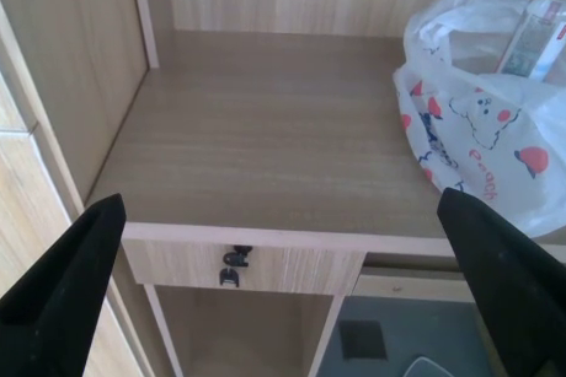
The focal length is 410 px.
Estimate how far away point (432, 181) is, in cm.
44.4
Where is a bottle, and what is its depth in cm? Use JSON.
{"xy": [553, 16], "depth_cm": 43.1}
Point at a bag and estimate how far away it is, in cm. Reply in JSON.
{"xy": [526, 141], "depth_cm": 36.0}
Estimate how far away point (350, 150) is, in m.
0.507
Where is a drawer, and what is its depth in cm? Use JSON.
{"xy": [170, 263], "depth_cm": 49.4}
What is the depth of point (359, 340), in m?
1.041
